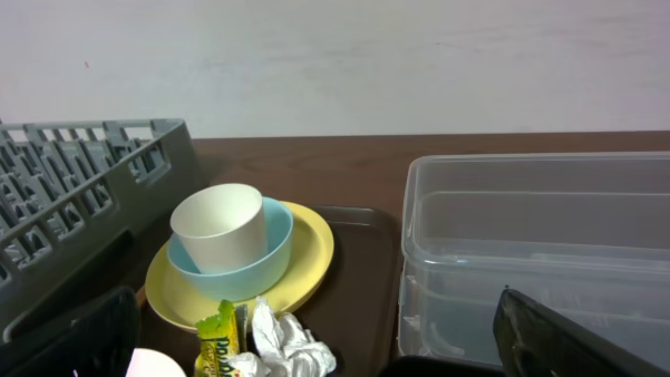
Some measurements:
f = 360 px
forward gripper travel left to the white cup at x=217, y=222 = 20.7 cm
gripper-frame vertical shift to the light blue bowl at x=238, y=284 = down 12.9 cm
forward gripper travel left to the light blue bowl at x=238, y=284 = 17.0 cm
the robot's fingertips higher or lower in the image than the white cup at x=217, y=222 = lower
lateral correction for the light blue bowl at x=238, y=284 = left
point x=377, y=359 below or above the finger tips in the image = below
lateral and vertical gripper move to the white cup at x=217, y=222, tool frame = left 8.5 cm, down 9.0 cm
